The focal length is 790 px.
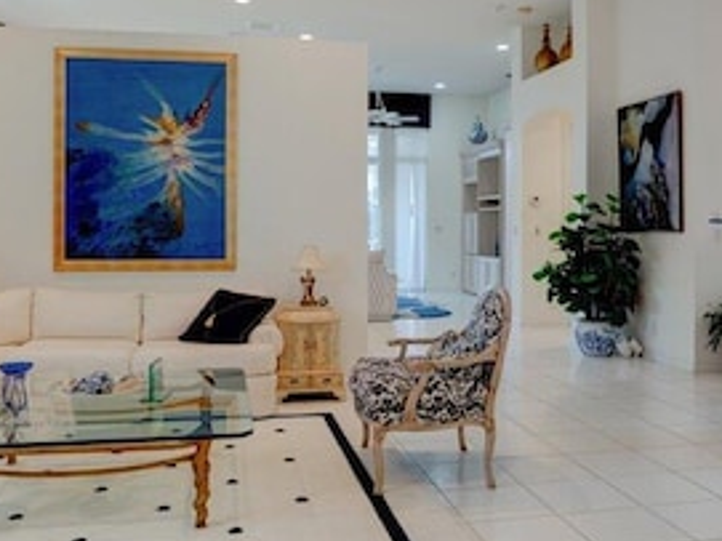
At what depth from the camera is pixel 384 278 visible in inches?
390

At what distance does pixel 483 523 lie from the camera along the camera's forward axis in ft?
10.9

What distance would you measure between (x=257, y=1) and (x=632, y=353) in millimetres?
5066

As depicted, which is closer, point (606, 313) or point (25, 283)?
point (25, 283)

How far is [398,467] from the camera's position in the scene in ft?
13.5

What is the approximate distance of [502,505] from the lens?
3539 mm

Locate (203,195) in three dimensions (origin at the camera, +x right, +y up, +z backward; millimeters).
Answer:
(-1166, 568, -5898)

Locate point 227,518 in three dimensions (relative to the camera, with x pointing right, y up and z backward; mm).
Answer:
(-557, -1039, -3417)

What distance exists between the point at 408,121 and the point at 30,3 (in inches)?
260

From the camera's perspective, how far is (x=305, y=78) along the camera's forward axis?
5943 mm

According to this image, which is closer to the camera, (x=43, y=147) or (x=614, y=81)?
(x=43, y=147)

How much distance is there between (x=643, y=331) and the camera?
23.6ft

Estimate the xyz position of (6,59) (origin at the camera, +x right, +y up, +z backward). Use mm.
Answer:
(-2545, 1527, -5678)

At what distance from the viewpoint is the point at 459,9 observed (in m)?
8.21

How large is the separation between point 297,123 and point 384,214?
298 inches

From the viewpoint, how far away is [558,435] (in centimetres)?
466

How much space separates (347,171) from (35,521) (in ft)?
11.1

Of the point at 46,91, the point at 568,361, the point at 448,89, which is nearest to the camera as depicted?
the point at 46,91

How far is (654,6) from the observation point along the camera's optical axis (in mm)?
6728

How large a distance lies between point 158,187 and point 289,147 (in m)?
1.01

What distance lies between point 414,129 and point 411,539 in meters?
10.9

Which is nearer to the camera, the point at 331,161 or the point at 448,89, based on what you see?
the point at 331,161

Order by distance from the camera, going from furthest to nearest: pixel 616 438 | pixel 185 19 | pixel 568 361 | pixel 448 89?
pixel 448 89
pixel 185 19
pixel 568 361
pixel 616 438
